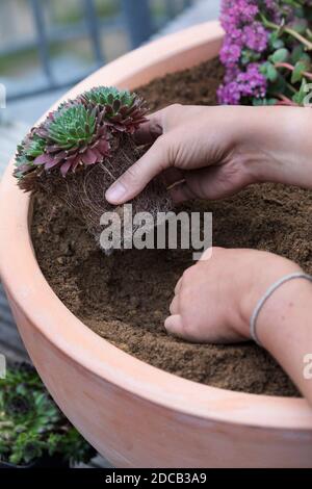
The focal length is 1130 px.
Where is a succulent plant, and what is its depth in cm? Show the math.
Pixel: (78, 133)
Endpoints: (15, 171), (139, 98)
Apparent size = sqrt((139 - 15)**2 + (171 - 98)**2) = 144 px
Real size ~ 11.5 cm
Distance = focal length * real size / apparent size = 1130 * 11.5 / 144 = 90.2 cm
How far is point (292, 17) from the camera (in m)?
1.129
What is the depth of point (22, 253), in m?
0.928
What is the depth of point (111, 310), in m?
0.948
